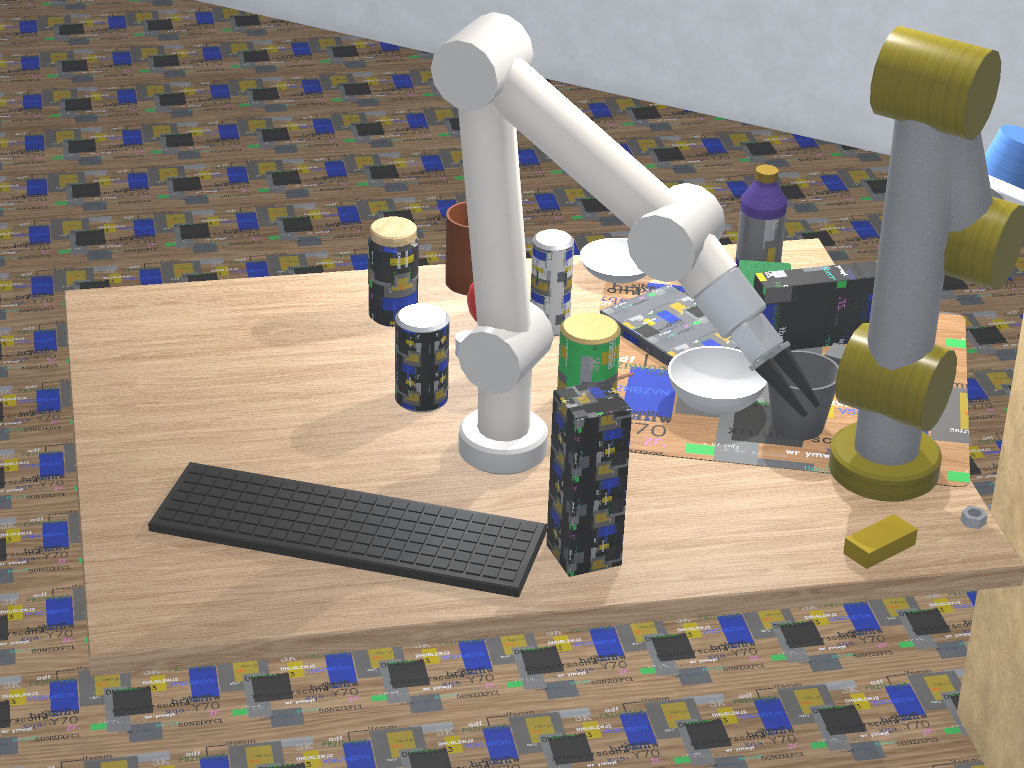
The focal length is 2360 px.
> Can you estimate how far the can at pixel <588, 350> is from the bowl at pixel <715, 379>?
Around 0.2m.
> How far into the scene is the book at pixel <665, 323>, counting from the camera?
The depth is 3.1m.
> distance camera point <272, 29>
Around 6.1m.
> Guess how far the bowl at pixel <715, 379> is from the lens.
Close to 3.0m.
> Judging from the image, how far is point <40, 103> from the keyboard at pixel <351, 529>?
It comes to 3.3m.
